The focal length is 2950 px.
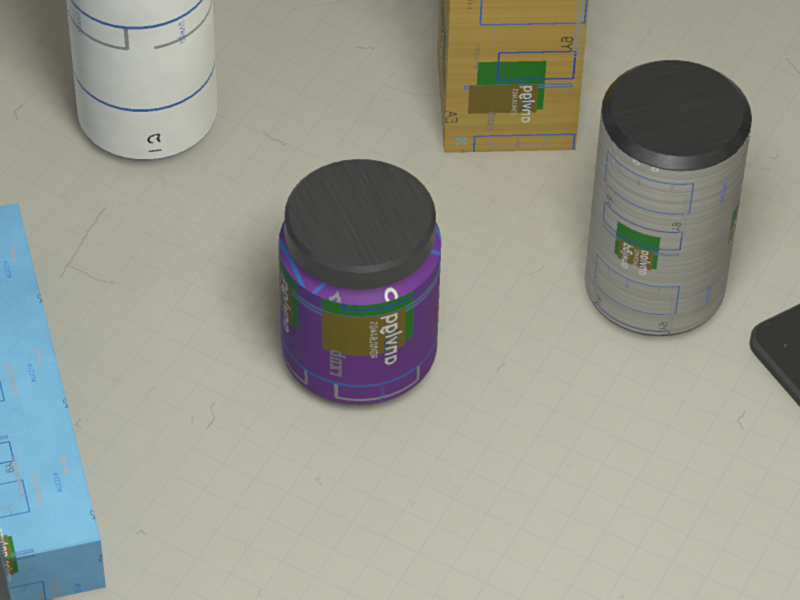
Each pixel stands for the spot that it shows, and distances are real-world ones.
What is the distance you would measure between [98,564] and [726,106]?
1.104ft

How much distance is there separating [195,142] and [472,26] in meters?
0.153

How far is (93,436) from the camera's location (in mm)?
1322

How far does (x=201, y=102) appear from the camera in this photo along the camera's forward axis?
55.57 inches

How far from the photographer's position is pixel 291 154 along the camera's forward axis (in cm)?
143.3

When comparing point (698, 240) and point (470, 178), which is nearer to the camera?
point (698, 240)

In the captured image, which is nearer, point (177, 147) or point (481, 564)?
point (481, 564)

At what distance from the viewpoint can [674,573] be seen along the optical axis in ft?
4.199

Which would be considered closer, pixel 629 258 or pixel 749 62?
pixel 629 258

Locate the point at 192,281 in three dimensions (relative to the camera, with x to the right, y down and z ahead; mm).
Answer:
(-97, -9, 1381)

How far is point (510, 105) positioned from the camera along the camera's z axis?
1410 mm

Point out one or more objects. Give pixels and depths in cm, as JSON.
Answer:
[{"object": "jar", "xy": [359, 281], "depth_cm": 126.7}]

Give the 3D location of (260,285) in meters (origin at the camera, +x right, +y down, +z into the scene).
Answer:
(-0.065, -0.007, 1.380)

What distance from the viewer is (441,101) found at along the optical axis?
1.447m

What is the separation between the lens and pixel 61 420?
128.1 cm

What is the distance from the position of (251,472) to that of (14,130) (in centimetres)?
23.9

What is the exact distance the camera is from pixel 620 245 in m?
1.322

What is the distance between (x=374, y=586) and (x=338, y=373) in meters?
0.101
